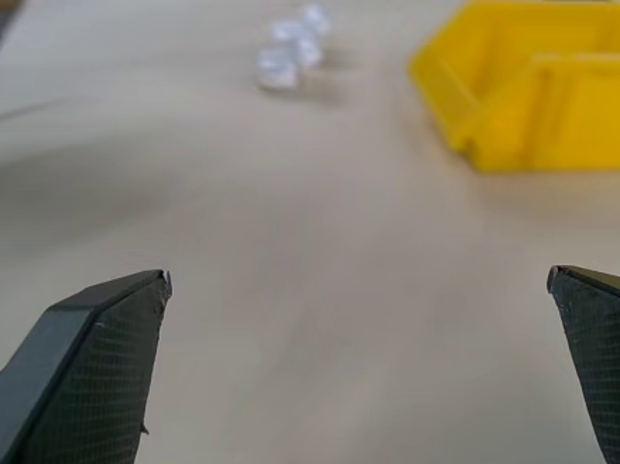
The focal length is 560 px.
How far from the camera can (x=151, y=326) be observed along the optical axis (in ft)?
0.31

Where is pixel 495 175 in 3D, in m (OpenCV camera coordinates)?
(0.116, -0.036, 0.346)

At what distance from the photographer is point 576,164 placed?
1.140 ft

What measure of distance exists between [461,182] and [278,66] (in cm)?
17.7

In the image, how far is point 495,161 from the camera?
0.34 meters

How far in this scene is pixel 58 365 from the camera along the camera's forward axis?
0.212 ft

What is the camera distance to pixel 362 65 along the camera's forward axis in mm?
487

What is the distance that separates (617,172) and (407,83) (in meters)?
0.18

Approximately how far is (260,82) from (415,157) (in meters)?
0.14

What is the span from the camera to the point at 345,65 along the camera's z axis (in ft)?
1.59

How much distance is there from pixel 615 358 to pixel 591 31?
1.353 ft

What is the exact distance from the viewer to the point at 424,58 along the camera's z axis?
40.7 centimetres

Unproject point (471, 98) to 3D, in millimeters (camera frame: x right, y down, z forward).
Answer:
(98, -81, 336)

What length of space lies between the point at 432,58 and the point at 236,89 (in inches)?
5.96

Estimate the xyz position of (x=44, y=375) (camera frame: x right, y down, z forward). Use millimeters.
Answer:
(-30, 16, 63)

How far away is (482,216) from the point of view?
31.0 cm

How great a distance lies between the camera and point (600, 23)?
16.21 inches
